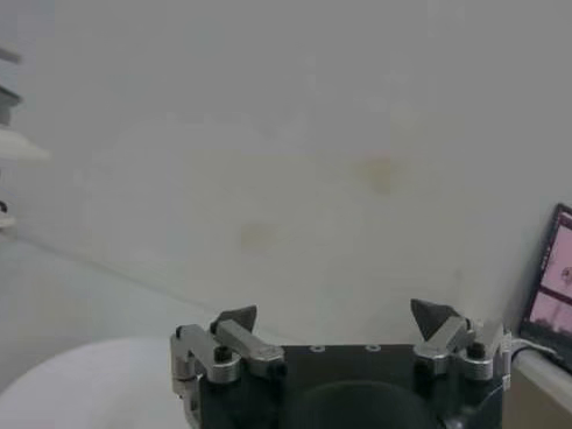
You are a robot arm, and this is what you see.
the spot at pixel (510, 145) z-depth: 65.0 cm
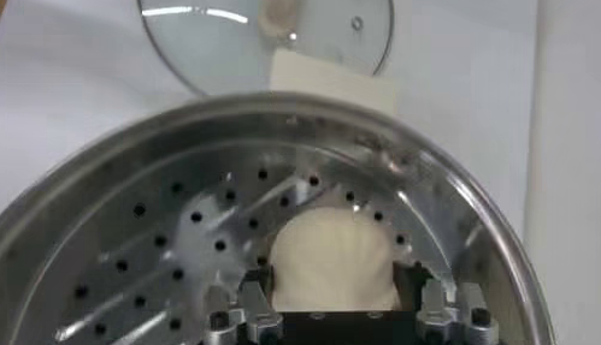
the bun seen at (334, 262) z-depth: 22.7 cm
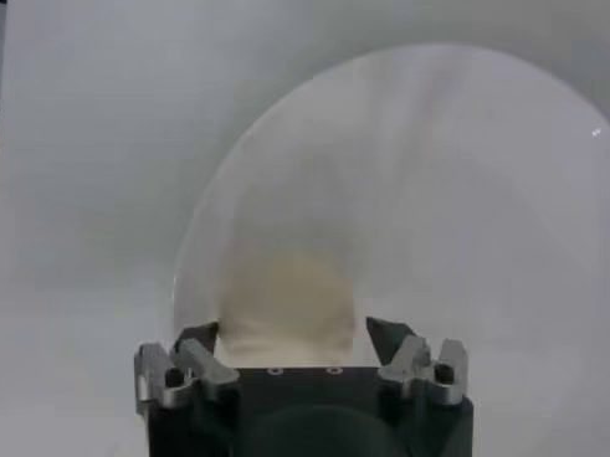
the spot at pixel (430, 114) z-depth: 24.8 cm
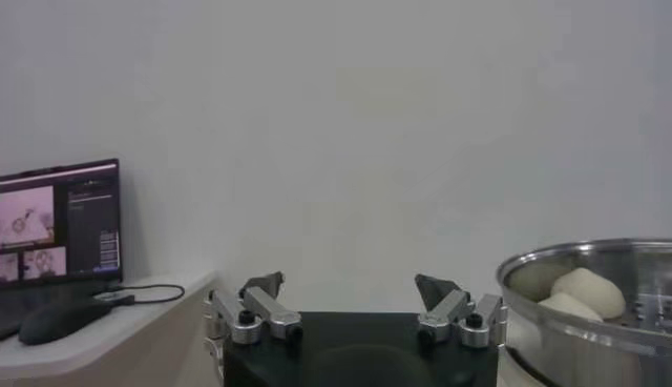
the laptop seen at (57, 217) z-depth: 68.8 cm
